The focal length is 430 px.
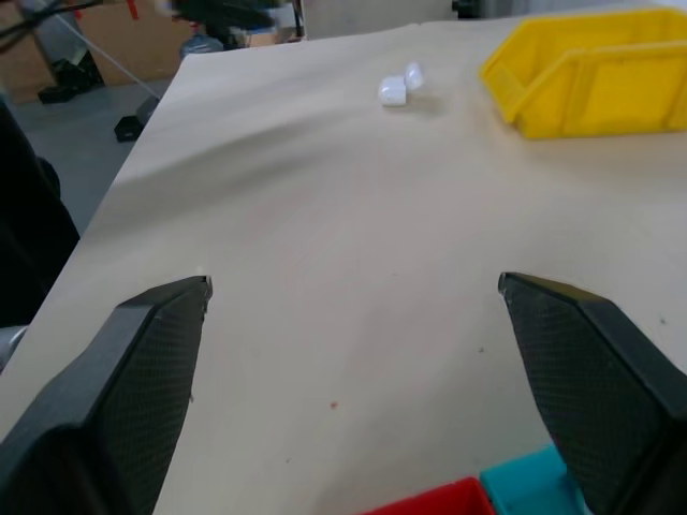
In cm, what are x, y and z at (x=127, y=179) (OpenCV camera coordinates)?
(-19.9, -7.2, 39.4)

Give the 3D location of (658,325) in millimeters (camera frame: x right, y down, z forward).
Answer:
(159, 34, 212)

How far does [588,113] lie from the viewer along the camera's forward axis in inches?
13.81

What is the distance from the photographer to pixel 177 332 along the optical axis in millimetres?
82

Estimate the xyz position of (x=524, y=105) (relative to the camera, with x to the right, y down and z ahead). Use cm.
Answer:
(15.3, -12.6, 35.3)

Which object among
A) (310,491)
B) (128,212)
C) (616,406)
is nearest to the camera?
(616,406)

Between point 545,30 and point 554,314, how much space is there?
1.502 ft

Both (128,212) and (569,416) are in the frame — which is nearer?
(569,416)

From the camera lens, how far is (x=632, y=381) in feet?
0.202

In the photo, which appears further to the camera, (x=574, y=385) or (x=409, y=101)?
(x=409, y=101)

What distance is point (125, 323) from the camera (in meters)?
0.070

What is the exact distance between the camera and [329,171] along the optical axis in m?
0.370

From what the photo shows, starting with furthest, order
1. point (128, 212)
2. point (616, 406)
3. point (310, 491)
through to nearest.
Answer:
point (128, 212) → point (310, 491) → point (616, 406)

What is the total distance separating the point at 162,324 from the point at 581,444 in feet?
0.247

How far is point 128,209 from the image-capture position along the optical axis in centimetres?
35.5

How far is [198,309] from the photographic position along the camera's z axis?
0.095 m

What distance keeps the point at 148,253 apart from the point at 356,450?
21.2 centimetres

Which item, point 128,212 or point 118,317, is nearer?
point 118,317

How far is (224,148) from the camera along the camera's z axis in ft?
1.399

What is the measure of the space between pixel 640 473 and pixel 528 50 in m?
0.466

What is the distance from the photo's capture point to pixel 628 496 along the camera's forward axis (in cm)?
6.3

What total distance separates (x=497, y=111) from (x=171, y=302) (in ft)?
1.409
